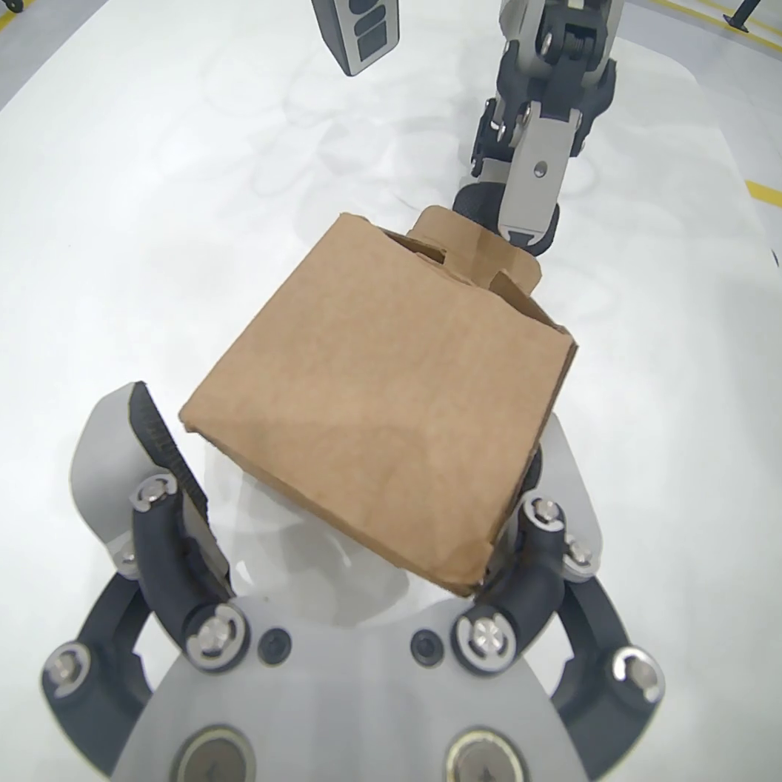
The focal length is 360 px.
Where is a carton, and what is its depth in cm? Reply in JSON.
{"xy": [381, 416], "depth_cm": 8.7}
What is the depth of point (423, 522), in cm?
8.2
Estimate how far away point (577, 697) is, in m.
0.06
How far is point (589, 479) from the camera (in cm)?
17.3
